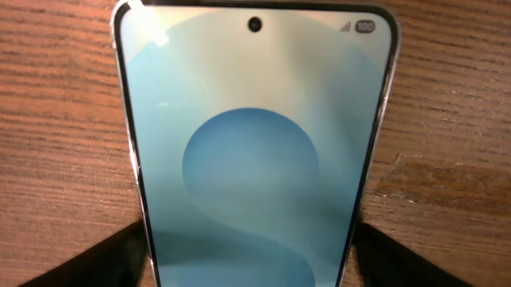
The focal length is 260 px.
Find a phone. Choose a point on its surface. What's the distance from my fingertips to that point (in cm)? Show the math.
Where the fingertips would meet: pixel (253, 235), depth ≈ 9.5 cm
Phone: pixel (256, 78), depth ≈ 7.0 cm
Ahead = object depth - fingertip depth = 7.0 - 9.5 = -2.5 cm
Right of the fingertips ≈ 0.1 cm
Down from the fingertips ≈ -5.2 cm
Total distance = √(ahead² + right² + down²) = √((-2.5)² + 0.1² + (-5.2)²) = 5.8 cm
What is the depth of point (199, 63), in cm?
6.9
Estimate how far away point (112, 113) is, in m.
0.08
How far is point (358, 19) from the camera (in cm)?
6.7
